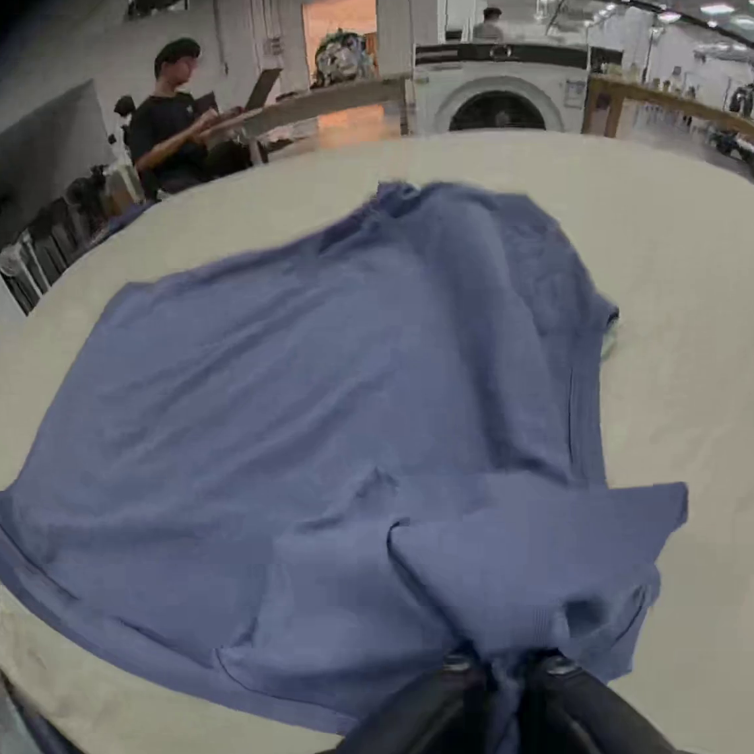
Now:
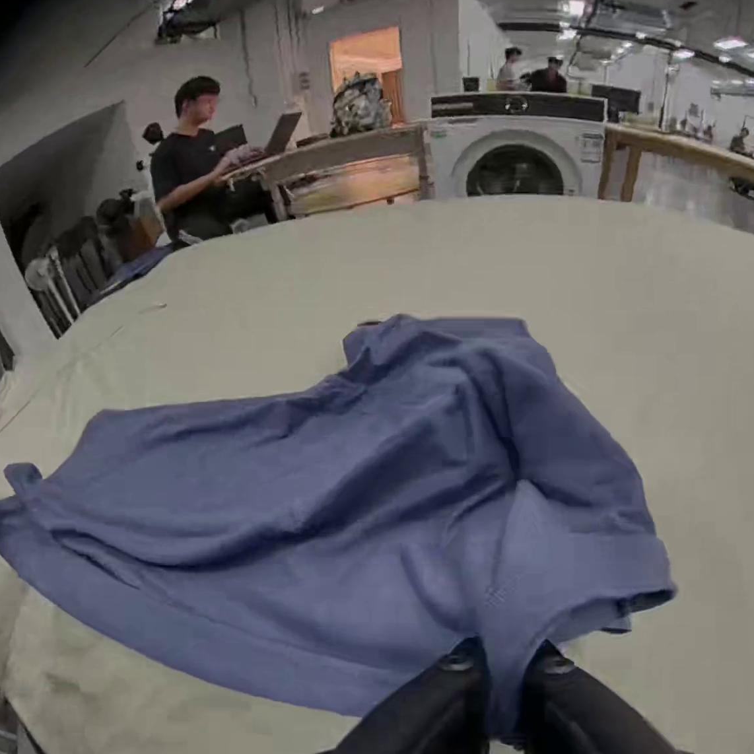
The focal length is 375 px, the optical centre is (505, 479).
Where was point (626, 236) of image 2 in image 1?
[612, 162]
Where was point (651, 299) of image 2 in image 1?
[640, 204]
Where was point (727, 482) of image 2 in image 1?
[726, 332]
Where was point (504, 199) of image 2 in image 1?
[494, 131]
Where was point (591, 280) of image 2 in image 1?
[583, 188]
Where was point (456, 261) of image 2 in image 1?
[452, 174]
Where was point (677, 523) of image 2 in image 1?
[685, 355]
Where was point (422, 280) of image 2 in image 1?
hidden
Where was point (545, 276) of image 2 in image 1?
[538, 184]
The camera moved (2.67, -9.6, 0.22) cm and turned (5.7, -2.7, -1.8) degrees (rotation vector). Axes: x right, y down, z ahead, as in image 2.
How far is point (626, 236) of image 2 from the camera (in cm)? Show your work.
Match in image 1: (612, 162)
Lens distortion: too large to triangulate
Depth by eye ≈ 56.4 cm
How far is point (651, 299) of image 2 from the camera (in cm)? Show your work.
Match in image 1: (640, 204)
Lens distortion: too large to triangulate
Depth by eye ≈ 42.6 cm
